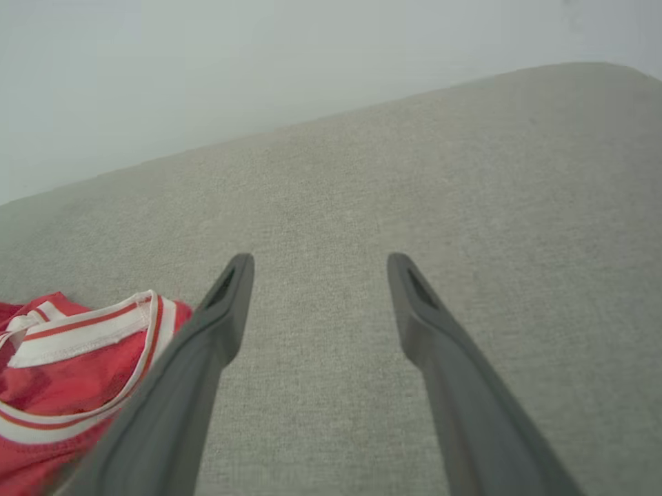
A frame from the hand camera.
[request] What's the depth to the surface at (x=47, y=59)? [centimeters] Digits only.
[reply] 52.8
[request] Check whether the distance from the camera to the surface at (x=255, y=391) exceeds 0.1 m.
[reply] Yes.
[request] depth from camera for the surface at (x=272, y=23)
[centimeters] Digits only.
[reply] 50.3
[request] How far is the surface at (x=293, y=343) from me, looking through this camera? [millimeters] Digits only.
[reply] 212
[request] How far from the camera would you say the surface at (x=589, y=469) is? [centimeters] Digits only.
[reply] 14.7
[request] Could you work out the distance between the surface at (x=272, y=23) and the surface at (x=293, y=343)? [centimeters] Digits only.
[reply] 50.4
